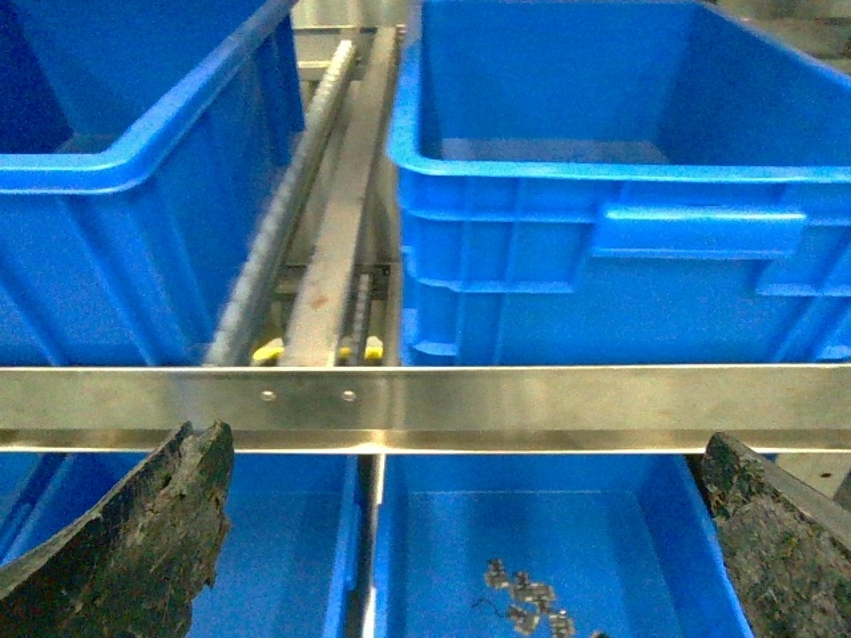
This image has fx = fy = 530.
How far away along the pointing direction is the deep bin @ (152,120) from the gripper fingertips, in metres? 0.249 metres
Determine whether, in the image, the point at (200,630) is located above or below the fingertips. below
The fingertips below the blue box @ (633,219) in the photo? yes
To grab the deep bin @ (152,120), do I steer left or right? left
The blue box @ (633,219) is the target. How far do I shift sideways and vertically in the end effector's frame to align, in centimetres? right 10.2 centimetres, down 2.2 centimetres
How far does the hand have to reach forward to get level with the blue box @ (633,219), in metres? 0.196 metres
